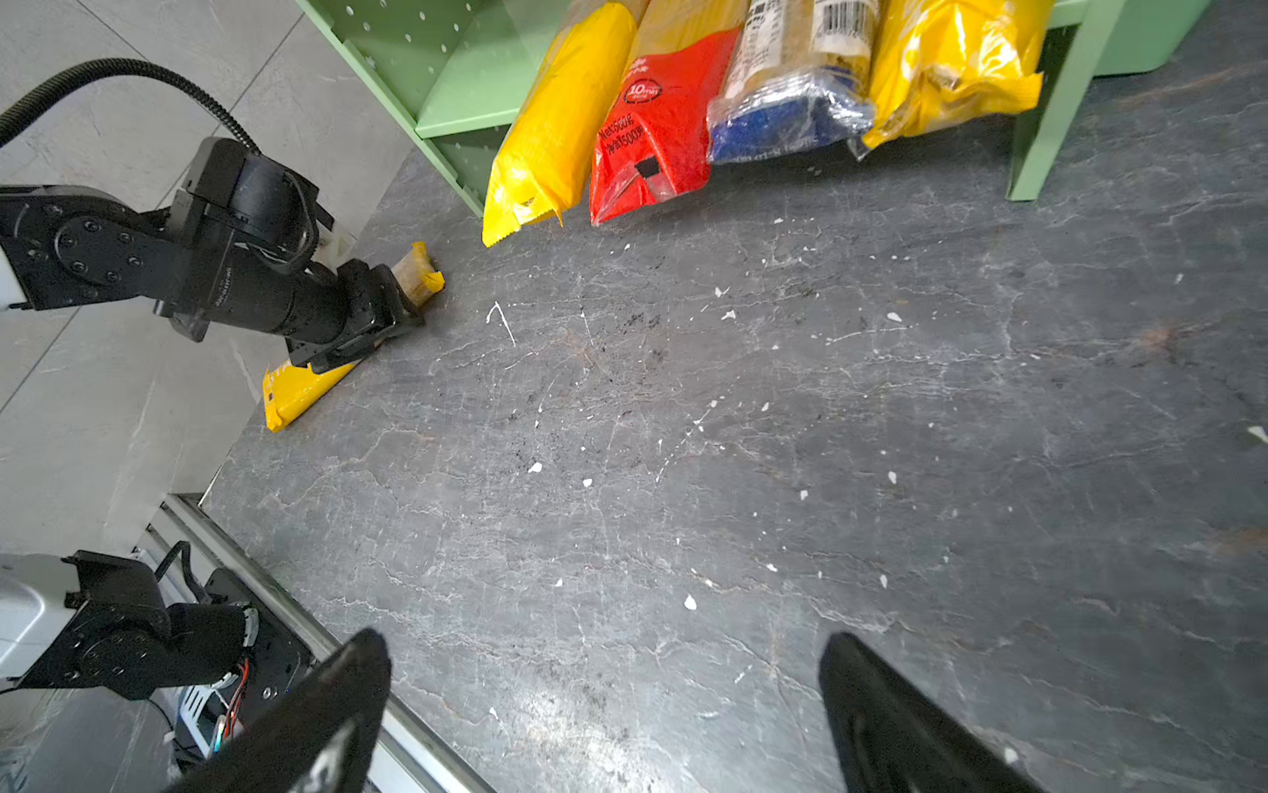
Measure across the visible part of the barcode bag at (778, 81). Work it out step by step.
Actual span ≈ 6.9 cm
Endpoints: (726, 81), (866, 81)
Span in pixels = 866 - 726 = 140 px
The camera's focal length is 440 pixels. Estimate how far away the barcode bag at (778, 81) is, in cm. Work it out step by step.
Depth = focal length × actual span / span in pixels = 440 × 6.9 / 140 = 21.7 cm
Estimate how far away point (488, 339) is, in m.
0.464
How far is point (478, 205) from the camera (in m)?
0.517
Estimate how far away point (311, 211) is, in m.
0.348
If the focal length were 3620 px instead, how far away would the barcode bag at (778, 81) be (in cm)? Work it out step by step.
Depth = focal length × actual span / span in pixels = 3620 × 6.9 / 140 = 178.4 cm
